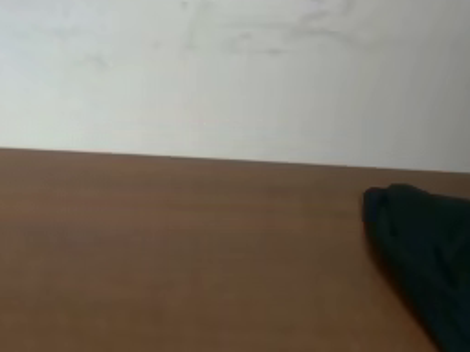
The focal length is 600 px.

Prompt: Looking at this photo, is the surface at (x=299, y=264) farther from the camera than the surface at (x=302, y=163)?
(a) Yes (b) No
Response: b

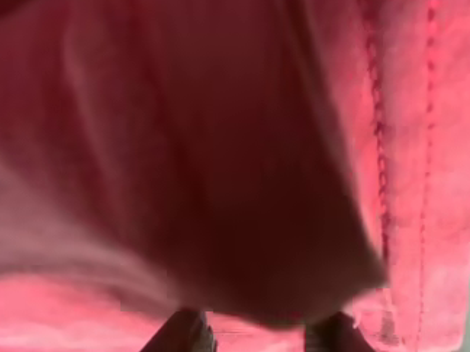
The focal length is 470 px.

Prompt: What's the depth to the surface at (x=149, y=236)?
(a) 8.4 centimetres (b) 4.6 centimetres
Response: a

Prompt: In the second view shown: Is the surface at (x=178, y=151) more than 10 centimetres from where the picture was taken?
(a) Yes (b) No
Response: b

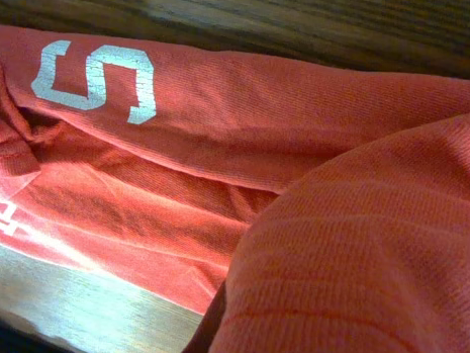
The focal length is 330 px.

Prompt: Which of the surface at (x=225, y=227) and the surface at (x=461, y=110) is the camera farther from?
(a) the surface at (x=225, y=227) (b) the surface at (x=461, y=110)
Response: a

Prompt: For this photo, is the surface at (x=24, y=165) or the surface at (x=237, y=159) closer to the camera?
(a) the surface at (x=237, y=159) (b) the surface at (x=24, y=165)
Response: a

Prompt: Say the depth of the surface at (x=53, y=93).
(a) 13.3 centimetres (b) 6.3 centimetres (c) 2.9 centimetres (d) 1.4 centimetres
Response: a

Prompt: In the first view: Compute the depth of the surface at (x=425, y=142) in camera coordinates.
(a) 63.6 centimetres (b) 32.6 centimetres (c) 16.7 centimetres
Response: a

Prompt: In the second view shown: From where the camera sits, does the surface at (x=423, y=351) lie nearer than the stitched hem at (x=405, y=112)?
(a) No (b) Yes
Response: a

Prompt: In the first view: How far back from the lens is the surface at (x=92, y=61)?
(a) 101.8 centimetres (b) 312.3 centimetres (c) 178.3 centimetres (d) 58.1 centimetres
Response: d

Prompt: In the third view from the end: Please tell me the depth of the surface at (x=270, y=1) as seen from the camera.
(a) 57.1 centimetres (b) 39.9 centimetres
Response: a

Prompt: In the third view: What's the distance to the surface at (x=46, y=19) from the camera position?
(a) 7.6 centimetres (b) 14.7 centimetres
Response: b

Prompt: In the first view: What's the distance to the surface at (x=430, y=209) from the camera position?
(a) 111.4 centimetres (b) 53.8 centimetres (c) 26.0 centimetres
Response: b

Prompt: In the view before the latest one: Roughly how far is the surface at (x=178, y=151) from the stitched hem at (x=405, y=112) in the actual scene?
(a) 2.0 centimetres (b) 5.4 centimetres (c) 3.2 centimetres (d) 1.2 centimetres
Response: c

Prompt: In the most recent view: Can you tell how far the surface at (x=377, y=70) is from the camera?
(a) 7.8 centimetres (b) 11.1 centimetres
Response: b

